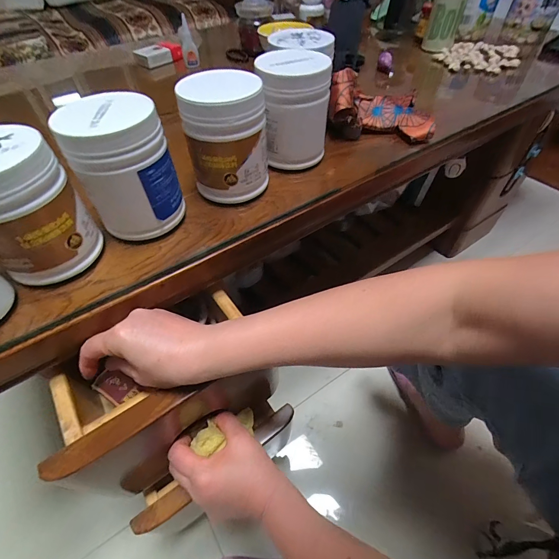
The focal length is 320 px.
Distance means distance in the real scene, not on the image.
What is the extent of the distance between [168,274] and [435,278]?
0.243 meters

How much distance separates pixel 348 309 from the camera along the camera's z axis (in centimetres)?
25.5

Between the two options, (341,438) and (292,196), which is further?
(341,438)

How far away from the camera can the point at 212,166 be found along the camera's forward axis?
1.104 ft

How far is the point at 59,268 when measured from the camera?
29.5cm

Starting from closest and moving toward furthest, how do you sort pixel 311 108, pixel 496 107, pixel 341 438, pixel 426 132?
pixel 311 108, pixel 426 132, pixel 341 438, pixel 496 107

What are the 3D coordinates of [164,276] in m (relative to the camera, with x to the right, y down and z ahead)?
(-0.114, -0.003, 0.315)

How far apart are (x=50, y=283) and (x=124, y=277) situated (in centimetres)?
6.5

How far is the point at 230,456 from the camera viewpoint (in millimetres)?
330

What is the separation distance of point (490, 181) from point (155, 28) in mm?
1296

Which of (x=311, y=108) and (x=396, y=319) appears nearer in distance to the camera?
(x=396, y=319)

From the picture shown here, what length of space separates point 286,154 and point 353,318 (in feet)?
0.805

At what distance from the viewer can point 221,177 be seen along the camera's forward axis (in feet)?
1.147

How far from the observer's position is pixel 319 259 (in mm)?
802

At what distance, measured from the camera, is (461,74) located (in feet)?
2.056

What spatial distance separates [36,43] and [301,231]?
1.302 m

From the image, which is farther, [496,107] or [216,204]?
[496,107]

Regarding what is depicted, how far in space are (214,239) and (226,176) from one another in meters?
0.070

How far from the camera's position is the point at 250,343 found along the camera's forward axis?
0.269 m

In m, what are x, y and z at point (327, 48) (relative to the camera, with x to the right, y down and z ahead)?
(0.060, -0.288, 0.395)

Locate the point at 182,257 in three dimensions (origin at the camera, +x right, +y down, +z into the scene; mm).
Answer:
(-100, -23, 325)

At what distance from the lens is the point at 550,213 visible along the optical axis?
111.3 cm

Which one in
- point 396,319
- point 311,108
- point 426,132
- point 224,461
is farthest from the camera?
point 426,132
